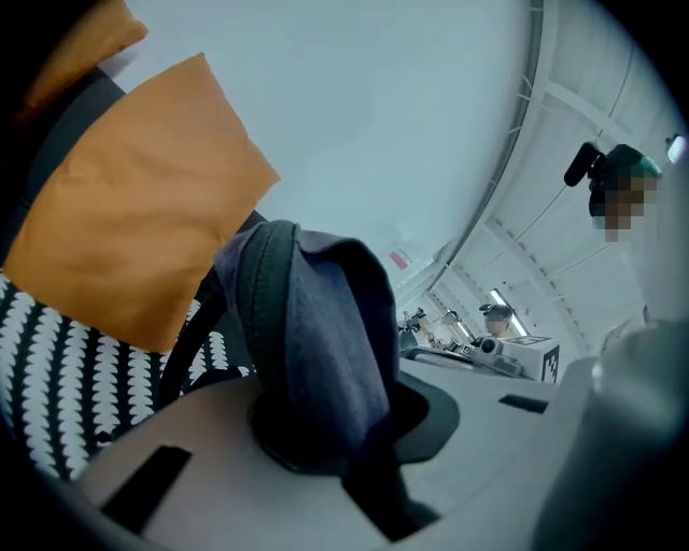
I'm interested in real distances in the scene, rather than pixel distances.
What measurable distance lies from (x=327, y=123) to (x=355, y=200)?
1.248 feet

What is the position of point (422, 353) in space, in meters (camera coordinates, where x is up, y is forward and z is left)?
(-0.069, 0.126, -0.067)

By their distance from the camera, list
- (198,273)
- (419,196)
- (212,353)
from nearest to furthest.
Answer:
(198,273) < (212,353) < (419,196)

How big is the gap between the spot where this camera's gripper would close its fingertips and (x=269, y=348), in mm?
71

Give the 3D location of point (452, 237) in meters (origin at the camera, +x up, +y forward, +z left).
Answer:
(0.578, 2.234, -1.654)

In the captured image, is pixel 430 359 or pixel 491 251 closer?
pixel 430 359

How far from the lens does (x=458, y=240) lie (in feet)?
8.820

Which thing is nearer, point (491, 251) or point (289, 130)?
point (289, 130)

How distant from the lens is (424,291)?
17.261 feet

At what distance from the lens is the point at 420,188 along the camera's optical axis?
0.936 m

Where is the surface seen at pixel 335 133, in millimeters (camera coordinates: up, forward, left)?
(477, 449, 37)

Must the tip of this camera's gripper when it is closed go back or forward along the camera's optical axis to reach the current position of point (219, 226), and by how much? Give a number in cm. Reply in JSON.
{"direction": "forward", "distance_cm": 15.4}

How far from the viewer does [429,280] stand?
4.480 m

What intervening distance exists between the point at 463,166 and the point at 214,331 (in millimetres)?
1732

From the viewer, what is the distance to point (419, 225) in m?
1.326

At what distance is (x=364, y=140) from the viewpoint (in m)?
0.518

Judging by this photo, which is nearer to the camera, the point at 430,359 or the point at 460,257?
the point at 430,359

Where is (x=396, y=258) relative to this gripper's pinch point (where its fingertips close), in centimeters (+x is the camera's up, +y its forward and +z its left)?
(16.8, 105.4, -36.4)

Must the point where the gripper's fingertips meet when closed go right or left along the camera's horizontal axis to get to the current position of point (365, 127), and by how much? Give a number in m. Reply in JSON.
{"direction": "right", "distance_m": 0.063}

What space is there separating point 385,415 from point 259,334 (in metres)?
0.065

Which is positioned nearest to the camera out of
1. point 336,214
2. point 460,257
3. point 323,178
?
point 323,178

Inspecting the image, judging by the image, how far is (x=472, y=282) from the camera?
3.425 metres

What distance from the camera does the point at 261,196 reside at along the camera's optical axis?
352 mm

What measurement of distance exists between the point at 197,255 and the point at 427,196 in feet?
4.290

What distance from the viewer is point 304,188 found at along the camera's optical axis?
56.2 centimetres

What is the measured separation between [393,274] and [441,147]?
2.891 ft

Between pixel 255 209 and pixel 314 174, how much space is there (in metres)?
0.248
